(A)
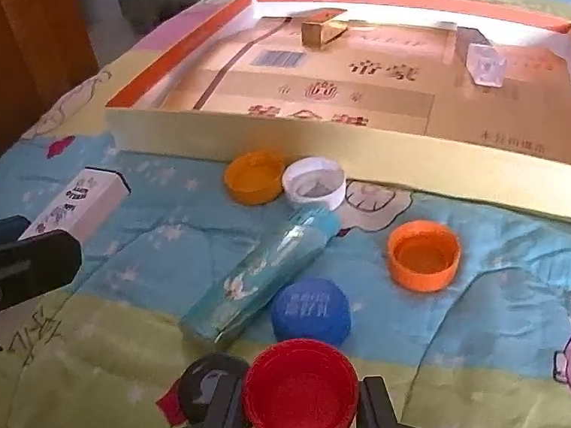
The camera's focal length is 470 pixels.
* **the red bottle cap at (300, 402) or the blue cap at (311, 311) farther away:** The blue cap
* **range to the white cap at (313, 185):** 8.8 inches
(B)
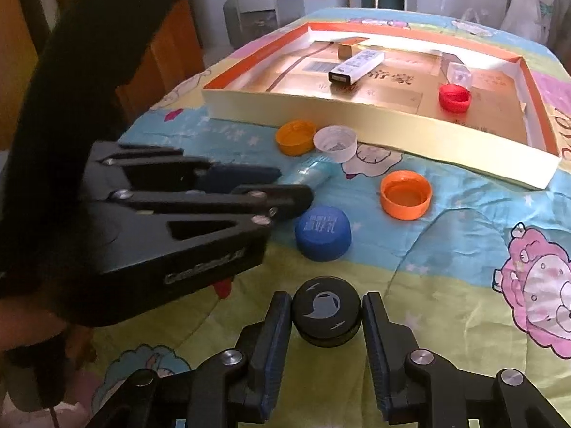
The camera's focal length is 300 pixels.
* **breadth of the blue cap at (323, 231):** 1.2 inches
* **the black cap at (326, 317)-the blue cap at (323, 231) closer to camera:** The black cap
